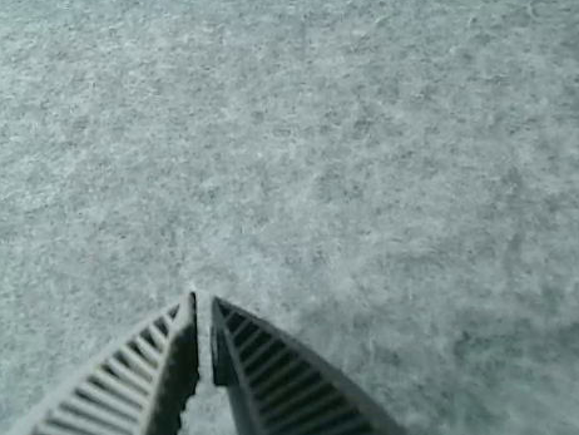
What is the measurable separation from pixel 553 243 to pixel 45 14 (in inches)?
9.18

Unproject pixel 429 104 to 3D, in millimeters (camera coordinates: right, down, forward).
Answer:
(52, -42, 214)

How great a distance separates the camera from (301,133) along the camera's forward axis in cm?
21.1

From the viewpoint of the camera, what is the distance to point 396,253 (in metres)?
0.191

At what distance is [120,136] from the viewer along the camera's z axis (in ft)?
0.713

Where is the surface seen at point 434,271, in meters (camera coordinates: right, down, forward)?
(0.047, 0.018, 0.187)

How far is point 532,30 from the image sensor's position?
0.231 metres

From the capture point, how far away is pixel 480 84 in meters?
0.219

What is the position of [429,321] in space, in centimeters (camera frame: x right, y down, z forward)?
(4.4, 3.3, 18.0)

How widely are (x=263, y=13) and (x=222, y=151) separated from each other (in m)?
0.072

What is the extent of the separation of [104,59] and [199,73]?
0.042 meters

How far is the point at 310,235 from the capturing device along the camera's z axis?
0.629 feet

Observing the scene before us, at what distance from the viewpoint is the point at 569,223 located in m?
0.191

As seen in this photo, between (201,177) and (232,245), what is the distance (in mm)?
30

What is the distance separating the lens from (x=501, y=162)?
0.666 ft

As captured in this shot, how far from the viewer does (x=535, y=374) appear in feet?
0.559

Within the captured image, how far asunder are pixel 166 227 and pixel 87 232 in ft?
0.094

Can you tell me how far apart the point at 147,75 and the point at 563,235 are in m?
0.168
